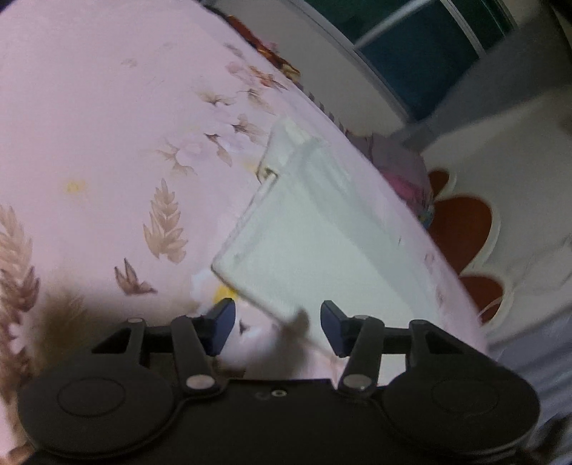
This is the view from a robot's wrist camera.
Between the point at x=447, y=271 and the point at x=298, y=312, what's the distance in cm? Return JSON.
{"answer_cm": 76.6}
Could you work out the distance between the point at x=418, y=85 and the point at x=202, y=61 in cm? Return JSON.
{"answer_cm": 205.3}
How far is the point at x=349, y=171 from me, looking through this camera in cm? Return JSON.
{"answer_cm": 44.0}
the camera and the point at x=202, y=61 less than 14 cm apart? Return JSON.
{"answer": false}
What's the distance from my viewpoint to the point at x=447, y=271 in cm? Return JSON.
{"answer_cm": 74.2}
So which is further, the point at x=418, y=85 or the point at x=298, y=312? Return JSON.
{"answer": "point at x=418, y=85"}
